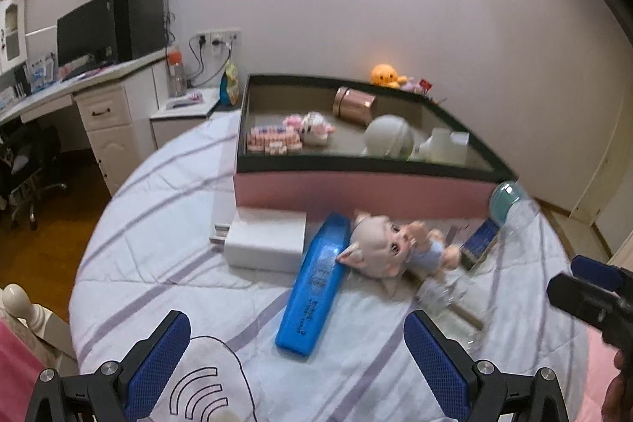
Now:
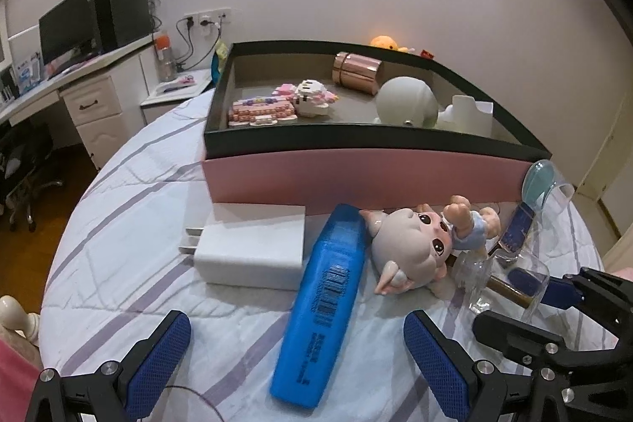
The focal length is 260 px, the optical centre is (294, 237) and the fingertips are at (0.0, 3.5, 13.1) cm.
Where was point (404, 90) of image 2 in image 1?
[386, 128]
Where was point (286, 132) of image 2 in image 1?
[294, 159]
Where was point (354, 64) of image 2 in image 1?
[352, 99]
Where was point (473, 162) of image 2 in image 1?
[446, 184]
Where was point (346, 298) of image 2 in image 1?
[334, 276]
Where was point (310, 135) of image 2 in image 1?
[312, 162]
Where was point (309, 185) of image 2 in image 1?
[310, 196]
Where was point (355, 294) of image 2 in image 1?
[340, 274]
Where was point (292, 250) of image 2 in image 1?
[296, 243]
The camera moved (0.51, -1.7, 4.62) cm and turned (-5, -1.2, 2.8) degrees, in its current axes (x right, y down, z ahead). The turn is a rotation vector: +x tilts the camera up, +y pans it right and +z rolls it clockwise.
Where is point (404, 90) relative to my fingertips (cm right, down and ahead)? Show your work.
Match in image 1: (386, 128)
Lens distortion: too large to triangulate
Estimated depth ~ 13.2 cm
Right of the camera ~ 6.8 cm
Down from the camera ~ -9.1 cm
From the fingertips = (right, down, depth) - fingertips = (6.8, -9.1, 13.2) - (0.0, 3.5, 13.1) = (6.8, -12.6, 0.1) cm
Between the fingers? no
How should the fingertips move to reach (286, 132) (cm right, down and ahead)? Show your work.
Match in image 1: (294, 159)
Lens distortion: too large to triangulate
Estimated depth ~ 11.1 cm
Right of the camera ~ -0.4 cm
Down from the camera ~ -4.8 cm
From the fingertips = (right, down, depth) - fingertips = (-0.4, -4.8, 11.1) - (0.0, 3.5, 13.1) = (-0.4, -8.3, -2.0) cm
Between the fingers? no
